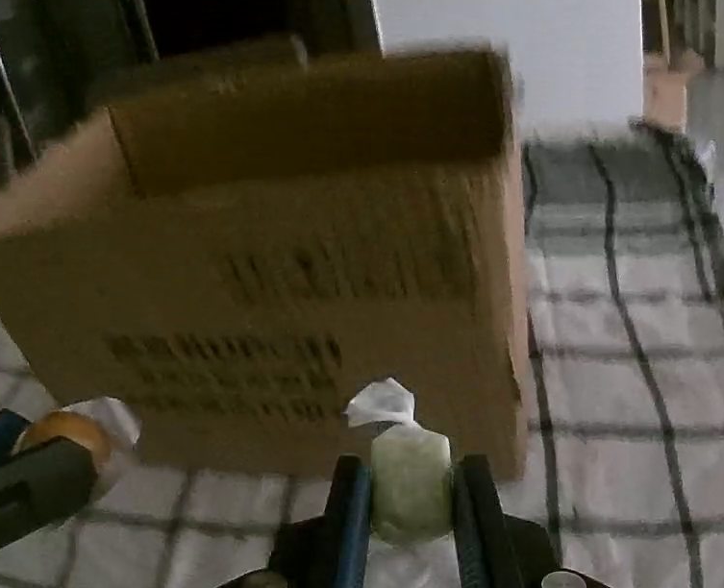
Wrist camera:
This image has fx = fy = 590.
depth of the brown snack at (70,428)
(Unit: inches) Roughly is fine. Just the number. 5
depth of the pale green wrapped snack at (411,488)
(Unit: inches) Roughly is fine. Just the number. 5
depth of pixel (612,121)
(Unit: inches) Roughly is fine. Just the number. 50
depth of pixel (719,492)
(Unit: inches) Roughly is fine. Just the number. 8
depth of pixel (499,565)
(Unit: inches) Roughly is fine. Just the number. 3
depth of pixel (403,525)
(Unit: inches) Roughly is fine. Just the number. 4
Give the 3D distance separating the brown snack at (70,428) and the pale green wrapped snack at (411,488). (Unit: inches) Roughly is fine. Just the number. 3
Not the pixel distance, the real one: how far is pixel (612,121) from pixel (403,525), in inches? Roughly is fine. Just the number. 54
